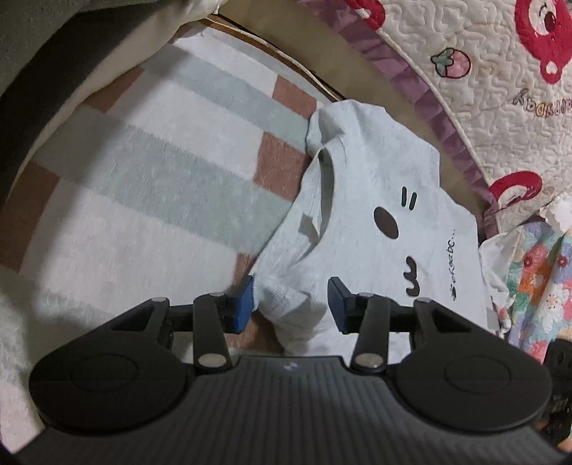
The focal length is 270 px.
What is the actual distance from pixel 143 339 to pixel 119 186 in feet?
0.44

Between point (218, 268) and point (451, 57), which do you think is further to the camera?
point (451, 57)

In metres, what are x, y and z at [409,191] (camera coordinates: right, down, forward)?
(0.194, -0.058, 0.390)

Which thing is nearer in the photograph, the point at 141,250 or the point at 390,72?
the point at 141,250

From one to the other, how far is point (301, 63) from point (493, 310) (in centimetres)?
91.4

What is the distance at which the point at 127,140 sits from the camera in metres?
0.17

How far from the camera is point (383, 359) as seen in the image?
6.2 cm

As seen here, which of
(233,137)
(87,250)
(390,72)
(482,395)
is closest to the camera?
(482,395)

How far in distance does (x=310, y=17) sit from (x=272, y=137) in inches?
8.77

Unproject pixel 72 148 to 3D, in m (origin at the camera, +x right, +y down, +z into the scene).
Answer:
(-0.157, -0.058, 0.139)

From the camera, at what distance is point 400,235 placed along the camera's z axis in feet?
1.17

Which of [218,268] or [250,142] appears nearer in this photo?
[218,268]

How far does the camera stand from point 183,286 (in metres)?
0.16

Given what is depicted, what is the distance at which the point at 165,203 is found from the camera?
0.18m

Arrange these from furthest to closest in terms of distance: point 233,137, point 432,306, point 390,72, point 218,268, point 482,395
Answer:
point 390,72 > point 233,137 > point 218,268 > point 432,306 > point 482,395

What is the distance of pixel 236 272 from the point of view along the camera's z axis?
191 millimetres

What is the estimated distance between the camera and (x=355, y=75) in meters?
0.38

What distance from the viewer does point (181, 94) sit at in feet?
0.73

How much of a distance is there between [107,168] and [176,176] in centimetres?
5.6

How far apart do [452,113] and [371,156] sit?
0.20 m

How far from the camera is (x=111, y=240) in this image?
14.2 cm

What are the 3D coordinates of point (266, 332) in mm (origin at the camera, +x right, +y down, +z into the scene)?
(-15, 75, 181)

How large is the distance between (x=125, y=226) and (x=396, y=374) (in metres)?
0.17
